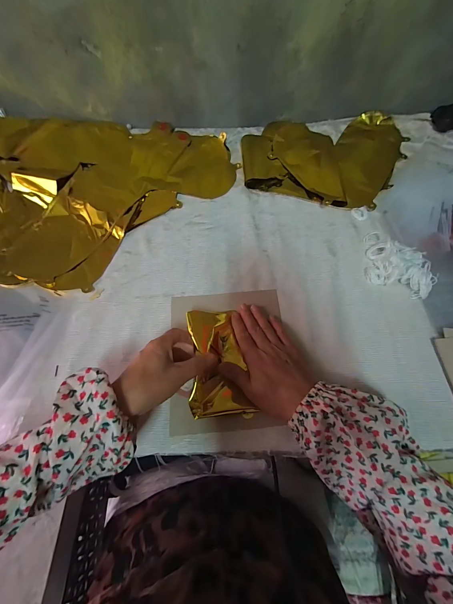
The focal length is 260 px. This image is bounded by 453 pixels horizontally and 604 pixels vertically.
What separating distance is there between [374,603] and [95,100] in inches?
39.93

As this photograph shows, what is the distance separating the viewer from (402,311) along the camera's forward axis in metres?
0.381

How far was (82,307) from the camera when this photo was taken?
0.388 meters

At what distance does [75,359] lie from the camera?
0.352 m

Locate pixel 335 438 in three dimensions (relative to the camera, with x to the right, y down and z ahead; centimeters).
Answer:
(11.6, 14.4, 27.0)

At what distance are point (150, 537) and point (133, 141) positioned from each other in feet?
2.202

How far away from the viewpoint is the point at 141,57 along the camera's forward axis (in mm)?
437

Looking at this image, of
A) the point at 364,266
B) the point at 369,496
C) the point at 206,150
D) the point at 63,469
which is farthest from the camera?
the point at 206,150

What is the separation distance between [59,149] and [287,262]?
0.493 m

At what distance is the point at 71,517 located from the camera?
1.223ft

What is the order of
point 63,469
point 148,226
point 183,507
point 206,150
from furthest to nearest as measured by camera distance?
1. point 206,150
2. point 148,226
3. point 183,507
4. point 63,469

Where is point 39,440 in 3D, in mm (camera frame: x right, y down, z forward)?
(-154, 114, 211)

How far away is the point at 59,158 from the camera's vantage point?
49.3 cm

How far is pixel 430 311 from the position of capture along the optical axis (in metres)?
0.377

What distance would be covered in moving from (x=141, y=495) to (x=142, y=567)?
15.0 centimetres

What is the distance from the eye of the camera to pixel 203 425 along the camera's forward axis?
0.317 m

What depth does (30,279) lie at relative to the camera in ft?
1.311

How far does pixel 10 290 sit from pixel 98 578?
0.428 metres

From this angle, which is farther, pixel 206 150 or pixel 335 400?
pixel 206 150

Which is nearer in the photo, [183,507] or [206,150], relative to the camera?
[183,507]

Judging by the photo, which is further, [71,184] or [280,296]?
[71,184]

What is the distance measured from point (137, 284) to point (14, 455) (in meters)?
0.256

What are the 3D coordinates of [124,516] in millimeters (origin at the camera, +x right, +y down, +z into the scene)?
(-161, 339, 404)
